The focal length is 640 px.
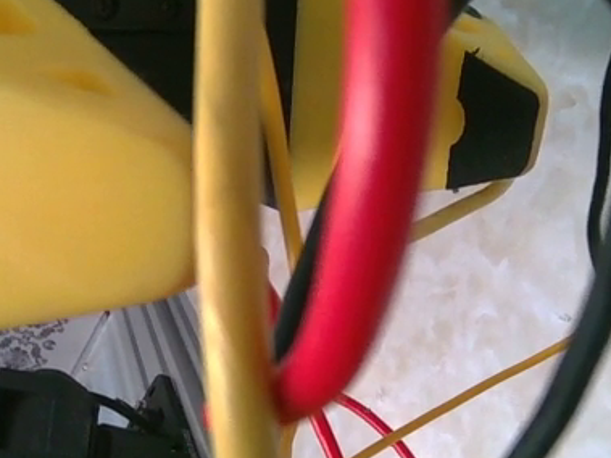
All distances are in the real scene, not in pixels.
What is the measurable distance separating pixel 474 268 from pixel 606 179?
0.072 metres

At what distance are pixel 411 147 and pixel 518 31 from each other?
0.352 meters

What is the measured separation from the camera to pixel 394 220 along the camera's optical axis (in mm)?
43

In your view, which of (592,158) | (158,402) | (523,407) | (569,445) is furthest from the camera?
(158,402)

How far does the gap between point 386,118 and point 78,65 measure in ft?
0.103

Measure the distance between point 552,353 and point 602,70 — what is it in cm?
13.6

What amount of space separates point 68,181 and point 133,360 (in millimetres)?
597

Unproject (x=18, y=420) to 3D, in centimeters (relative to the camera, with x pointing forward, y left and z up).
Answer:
(37.7, 17.8, -11.9)

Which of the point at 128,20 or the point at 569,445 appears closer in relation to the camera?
the point at 128,20

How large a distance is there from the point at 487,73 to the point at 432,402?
228mm

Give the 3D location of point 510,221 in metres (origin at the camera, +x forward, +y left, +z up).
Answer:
(0.312, -0.098, 0.003)

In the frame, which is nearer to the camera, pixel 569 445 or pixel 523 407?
pixel 569 445

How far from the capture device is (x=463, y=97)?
107mm

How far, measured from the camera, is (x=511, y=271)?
0.983 feet

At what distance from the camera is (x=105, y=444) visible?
1.377 ft

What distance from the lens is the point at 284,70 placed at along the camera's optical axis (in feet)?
0.467

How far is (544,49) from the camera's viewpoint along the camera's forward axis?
0.340 meters

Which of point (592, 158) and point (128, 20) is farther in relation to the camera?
point (592, 158)

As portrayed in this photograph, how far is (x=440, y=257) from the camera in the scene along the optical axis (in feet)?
1.114

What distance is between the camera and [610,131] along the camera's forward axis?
288mm

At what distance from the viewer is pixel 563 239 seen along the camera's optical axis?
0.285 metres

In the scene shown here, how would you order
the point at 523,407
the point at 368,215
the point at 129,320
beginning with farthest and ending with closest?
the point at 129,320
the point at 523,407
the point at 368,215

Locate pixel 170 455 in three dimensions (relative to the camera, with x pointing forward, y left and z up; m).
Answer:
(0.445, 0.098, -0.163)
